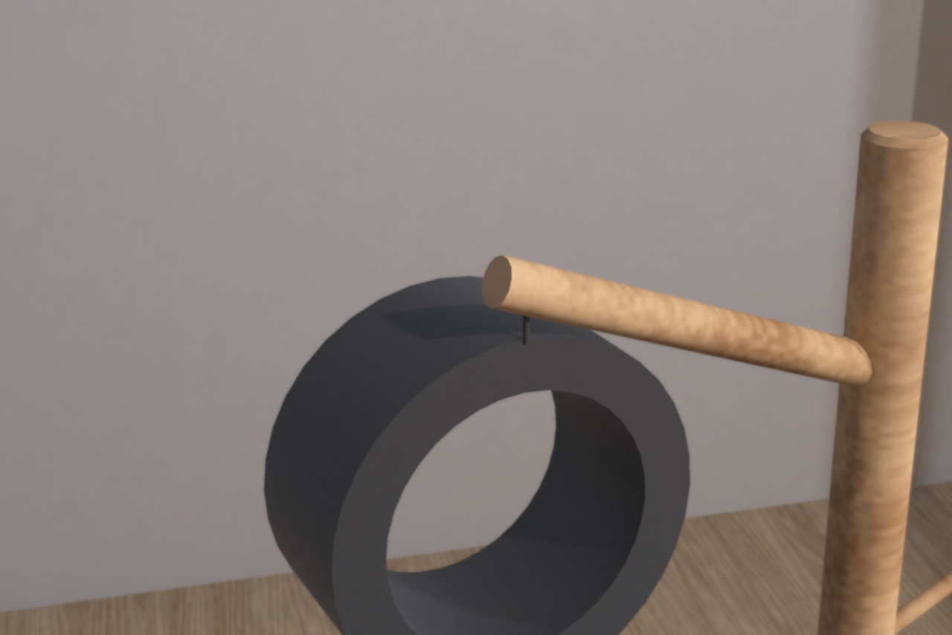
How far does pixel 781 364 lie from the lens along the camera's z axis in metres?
0.407

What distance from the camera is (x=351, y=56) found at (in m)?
2.485

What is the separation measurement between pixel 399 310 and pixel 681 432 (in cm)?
8.2

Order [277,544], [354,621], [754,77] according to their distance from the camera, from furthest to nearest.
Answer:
[754,77] → [277,544] → [354,621]

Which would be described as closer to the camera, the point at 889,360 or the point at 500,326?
the point at 500,326

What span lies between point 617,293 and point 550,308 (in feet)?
0.066

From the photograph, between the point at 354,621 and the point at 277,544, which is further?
the point at 277,544

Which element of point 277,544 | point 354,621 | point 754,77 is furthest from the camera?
point 754,77

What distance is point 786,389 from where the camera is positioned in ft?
9.600

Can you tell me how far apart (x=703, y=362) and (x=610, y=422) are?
8.138 ft

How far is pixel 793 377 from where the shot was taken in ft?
9.580

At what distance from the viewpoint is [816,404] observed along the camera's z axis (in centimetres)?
295.5

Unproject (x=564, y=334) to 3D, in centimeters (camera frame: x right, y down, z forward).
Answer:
(2.2, 0.4, 38.1)

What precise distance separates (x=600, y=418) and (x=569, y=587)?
4.8 centimetres

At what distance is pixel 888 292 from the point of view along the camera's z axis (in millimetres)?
412

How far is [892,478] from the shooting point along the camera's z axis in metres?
0.433

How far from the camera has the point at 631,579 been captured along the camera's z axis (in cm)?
41.7

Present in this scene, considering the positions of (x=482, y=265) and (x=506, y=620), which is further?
(x=482, y=265)

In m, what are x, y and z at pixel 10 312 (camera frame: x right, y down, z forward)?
(-0.765, -0.008, 2.506)

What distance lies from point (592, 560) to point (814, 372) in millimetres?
80

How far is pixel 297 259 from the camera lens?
2.592 meters

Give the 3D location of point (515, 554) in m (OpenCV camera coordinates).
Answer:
(0.012, 0.069, 0.444)

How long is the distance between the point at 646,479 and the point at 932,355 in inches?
106.53
